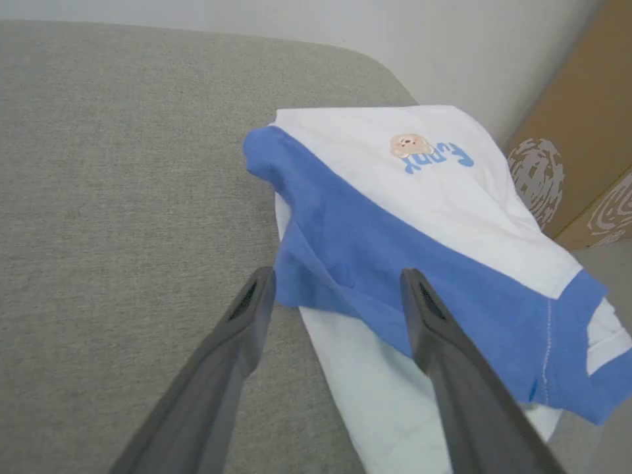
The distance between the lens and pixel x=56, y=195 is 172 mm.
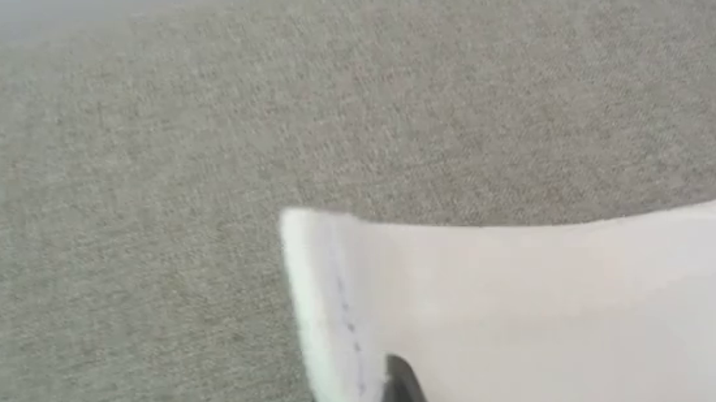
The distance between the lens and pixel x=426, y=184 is 176 mm.
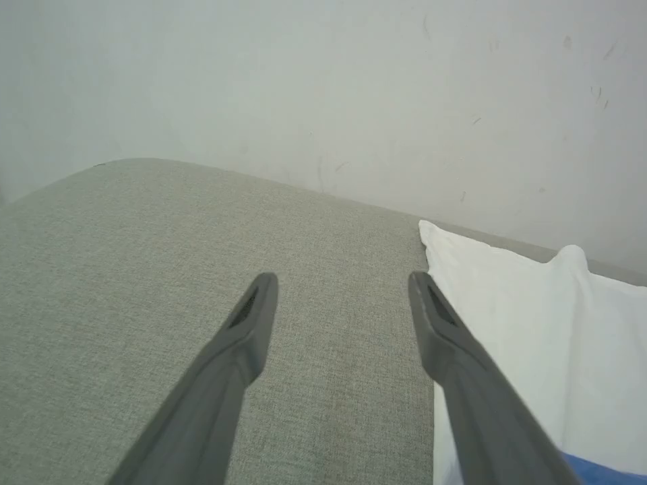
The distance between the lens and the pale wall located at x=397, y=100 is 526 mm.
